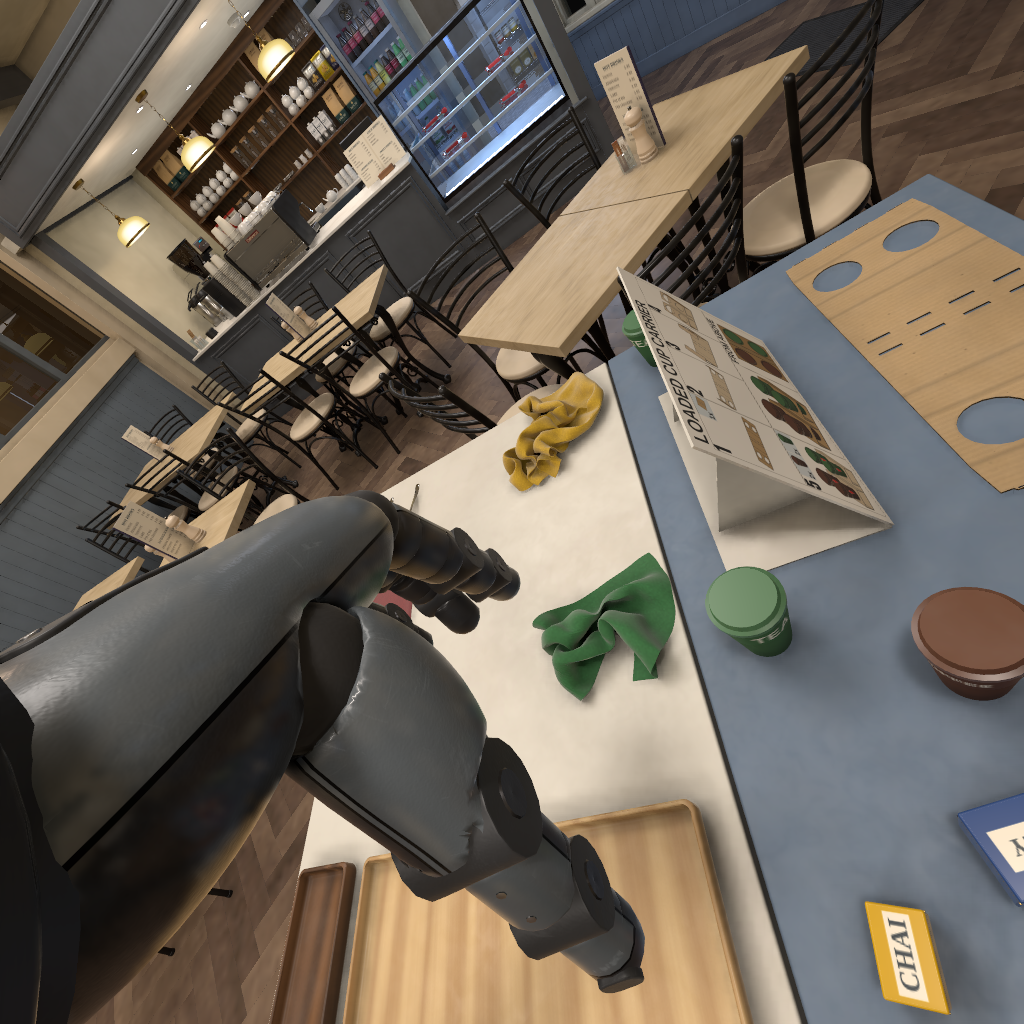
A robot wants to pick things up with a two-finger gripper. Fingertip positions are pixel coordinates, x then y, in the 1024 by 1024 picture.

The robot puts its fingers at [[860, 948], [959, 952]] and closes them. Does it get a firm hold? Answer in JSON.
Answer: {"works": true}

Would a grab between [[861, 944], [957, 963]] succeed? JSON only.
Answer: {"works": true}

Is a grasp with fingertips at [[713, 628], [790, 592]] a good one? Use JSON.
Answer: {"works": true}

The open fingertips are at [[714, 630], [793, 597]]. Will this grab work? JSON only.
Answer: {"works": true}

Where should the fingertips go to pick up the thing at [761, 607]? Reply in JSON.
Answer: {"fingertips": [[714, 628], [789, 590]]}

